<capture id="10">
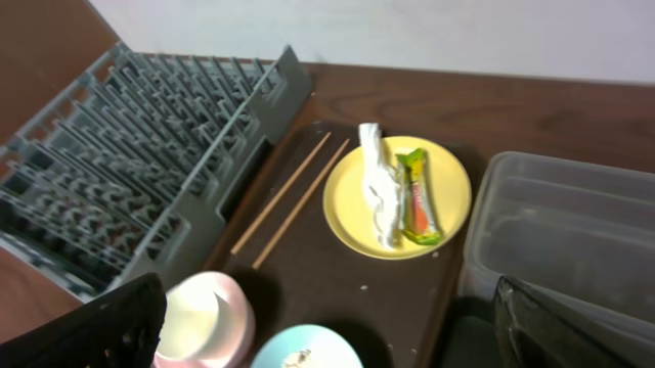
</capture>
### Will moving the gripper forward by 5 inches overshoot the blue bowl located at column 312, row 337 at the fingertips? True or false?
False.

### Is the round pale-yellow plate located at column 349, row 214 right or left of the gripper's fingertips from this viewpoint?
right

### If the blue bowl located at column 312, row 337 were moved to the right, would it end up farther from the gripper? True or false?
False.

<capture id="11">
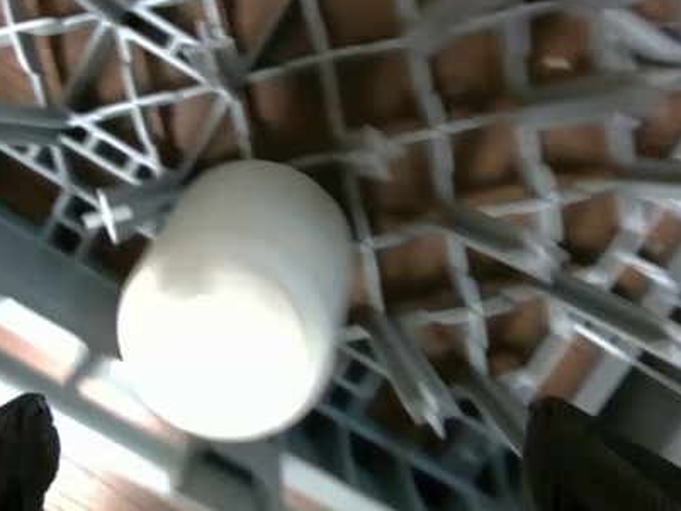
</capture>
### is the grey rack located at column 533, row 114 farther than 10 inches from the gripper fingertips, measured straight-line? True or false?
False.

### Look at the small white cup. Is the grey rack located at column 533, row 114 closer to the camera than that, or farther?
farther

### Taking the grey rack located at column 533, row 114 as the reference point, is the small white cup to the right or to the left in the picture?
left

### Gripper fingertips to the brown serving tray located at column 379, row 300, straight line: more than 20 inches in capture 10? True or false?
False.

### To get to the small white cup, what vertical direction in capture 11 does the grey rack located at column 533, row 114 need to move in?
down

